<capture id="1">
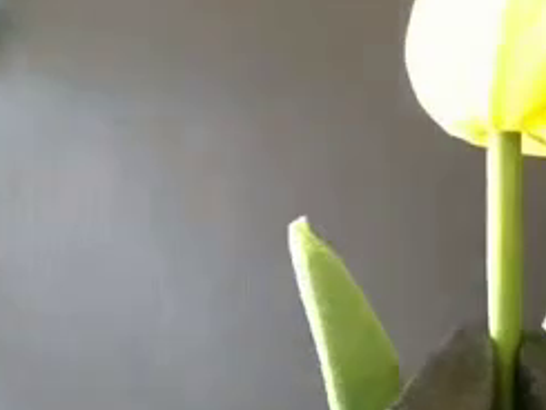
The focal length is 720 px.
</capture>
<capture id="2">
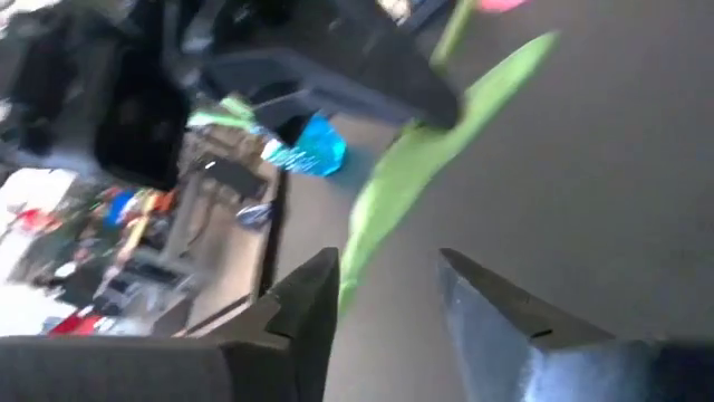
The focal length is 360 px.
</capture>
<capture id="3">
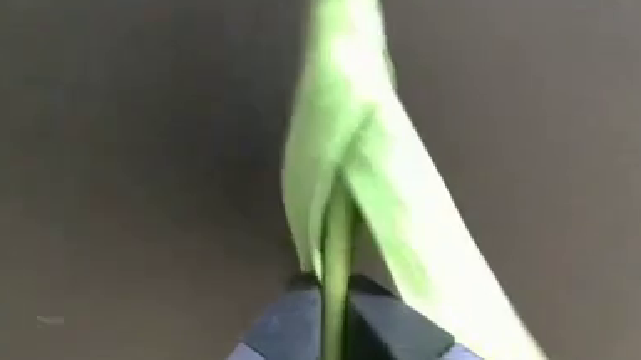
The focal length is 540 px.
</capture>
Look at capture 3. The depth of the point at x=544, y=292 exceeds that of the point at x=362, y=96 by 5.2 centimeters.
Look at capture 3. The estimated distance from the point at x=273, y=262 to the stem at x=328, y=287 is 2.6 centimeters.
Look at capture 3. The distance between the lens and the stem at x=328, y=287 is 9.8 centimeters.
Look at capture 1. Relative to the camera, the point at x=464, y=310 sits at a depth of 14.9 centimeters.
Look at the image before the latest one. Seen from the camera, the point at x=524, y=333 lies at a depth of 6.0 centimeters.
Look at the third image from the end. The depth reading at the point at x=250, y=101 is 18.7 centimeters.
